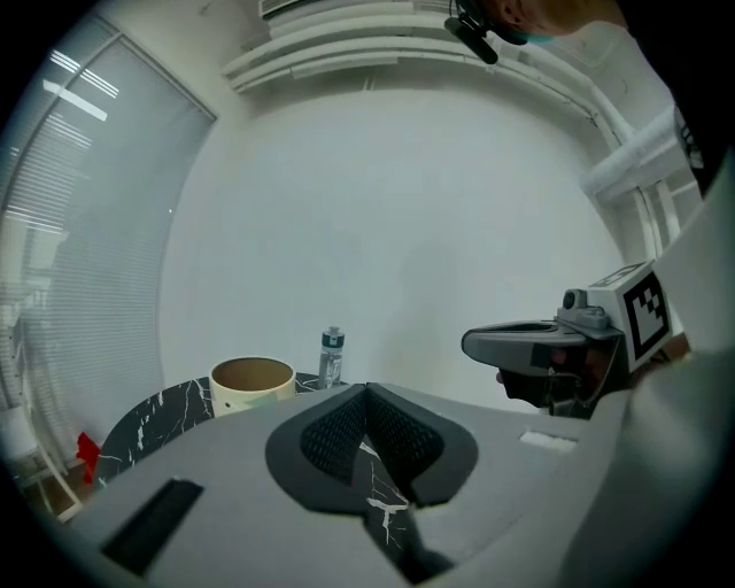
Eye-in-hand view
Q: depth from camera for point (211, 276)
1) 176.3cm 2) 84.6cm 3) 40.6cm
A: 2
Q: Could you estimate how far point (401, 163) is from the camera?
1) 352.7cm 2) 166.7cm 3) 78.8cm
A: 3
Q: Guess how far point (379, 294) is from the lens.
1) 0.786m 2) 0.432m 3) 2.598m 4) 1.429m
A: 1
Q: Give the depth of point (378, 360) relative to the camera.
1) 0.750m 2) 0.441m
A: 1
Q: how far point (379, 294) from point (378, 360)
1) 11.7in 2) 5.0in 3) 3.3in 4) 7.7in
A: 1
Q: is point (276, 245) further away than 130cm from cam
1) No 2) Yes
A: 1
